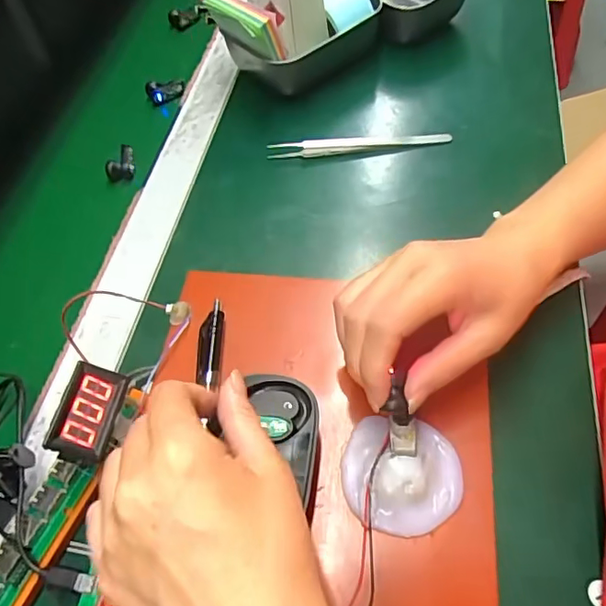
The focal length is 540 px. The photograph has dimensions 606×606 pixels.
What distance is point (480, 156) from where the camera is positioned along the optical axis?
44.2 centimetres

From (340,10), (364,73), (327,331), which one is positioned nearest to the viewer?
(327,331)

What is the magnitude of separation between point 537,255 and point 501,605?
180mm

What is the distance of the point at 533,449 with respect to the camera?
0.30 m

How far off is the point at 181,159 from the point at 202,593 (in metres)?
0.36

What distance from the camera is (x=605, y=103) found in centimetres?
76.8

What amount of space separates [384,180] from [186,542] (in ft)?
1.05

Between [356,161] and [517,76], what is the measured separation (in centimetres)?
18.0

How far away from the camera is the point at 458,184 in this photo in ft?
1.42

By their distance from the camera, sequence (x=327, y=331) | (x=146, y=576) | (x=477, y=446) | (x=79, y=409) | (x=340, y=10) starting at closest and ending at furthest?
1. (x=146, y=576)
2. (x=79, y=409)
3. (x=477, y=446)
4. (x=327, y=331)
5. (x=340, y=10)

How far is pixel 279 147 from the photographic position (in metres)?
0.45

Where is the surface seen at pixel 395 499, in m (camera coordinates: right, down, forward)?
(0.047, 0.101, 0.275)

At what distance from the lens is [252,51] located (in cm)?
46.3

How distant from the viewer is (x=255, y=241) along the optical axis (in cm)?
41.3

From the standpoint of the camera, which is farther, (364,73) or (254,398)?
(364,73)

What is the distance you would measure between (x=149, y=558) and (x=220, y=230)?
265 millimetres

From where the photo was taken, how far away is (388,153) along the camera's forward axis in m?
0.45

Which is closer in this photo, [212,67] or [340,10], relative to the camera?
[340,10]

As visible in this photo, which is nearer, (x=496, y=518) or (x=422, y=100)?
(x=496, y=518)

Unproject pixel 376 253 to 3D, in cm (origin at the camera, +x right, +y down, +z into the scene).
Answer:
(5.4, -3.6, 39.2)

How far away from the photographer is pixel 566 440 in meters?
0.30

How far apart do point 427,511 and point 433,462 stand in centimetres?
2.5

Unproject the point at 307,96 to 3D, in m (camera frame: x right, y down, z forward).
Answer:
(0.004, -0.191, 0.497)
